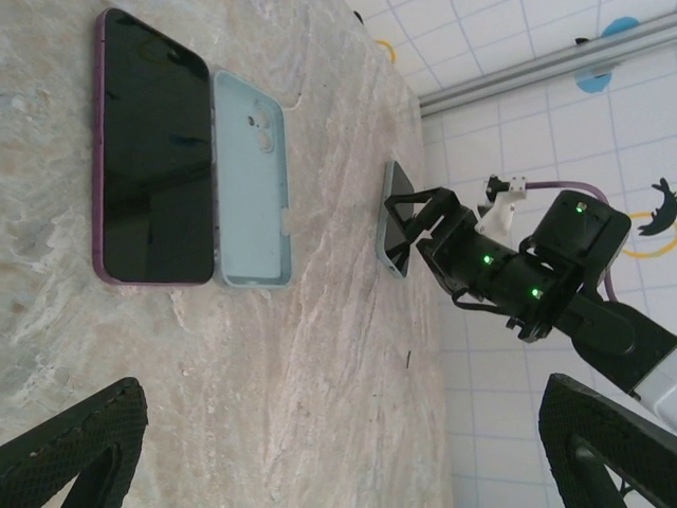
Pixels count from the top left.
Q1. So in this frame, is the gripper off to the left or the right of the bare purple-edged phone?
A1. right

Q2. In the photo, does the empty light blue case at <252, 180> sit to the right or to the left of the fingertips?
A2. left

